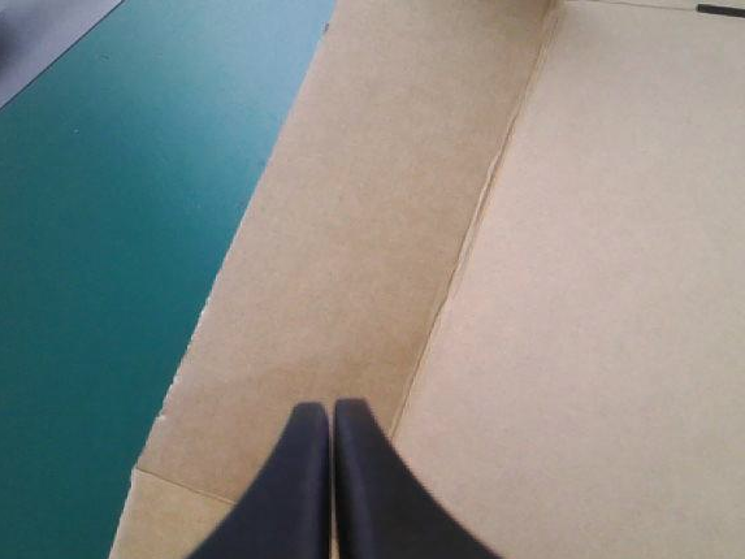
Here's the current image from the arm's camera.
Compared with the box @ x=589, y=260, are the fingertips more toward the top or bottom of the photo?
bottom
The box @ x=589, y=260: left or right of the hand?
right
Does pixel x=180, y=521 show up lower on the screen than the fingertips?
yes
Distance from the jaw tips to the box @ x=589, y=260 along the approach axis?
16.0 cm
